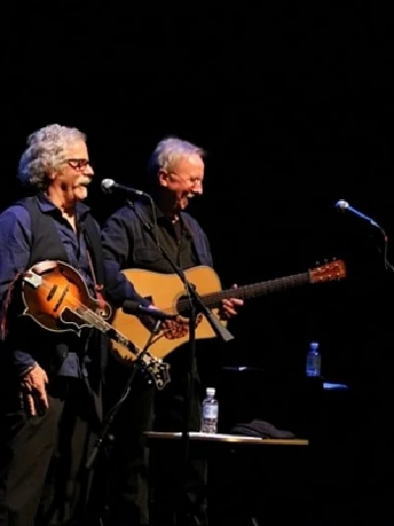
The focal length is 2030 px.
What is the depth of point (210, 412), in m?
10.305
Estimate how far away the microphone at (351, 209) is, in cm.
942.2
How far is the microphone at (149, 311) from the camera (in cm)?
941.4
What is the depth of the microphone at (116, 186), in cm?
875.0
